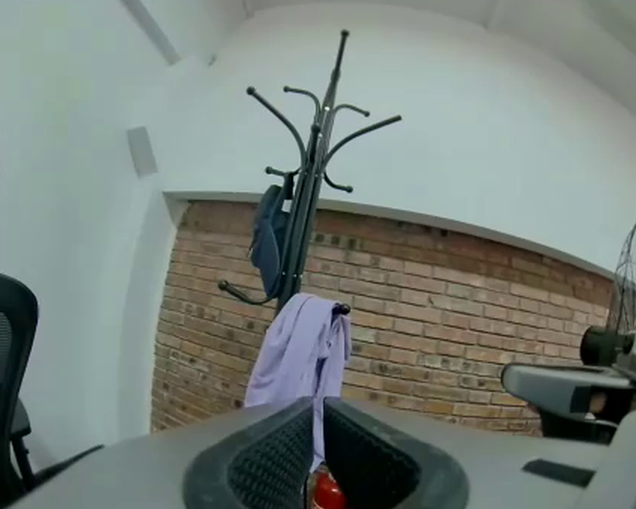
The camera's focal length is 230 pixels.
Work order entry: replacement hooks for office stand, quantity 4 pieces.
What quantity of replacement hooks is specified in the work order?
The work order specifies 4 pieces.
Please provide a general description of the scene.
The photograph shows an indoor space in which a dark stand with curved hooks holds a dark blue item and a pale draped garment. Behind it, a masonry section is set beneath a white upper wall, with part of a black chair at the left. Two dark gripper fingers are visible at the bottom edge, in front of a grey surface.
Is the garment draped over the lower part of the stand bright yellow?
No, it is light purple.
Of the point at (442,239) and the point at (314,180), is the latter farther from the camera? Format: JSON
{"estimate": false}
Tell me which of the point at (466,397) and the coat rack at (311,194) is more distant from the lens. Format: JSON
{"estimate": "point at (466,397)"}
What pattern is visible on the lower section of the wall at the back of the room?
It displays rows of staggered bricks separated by mortar lines.
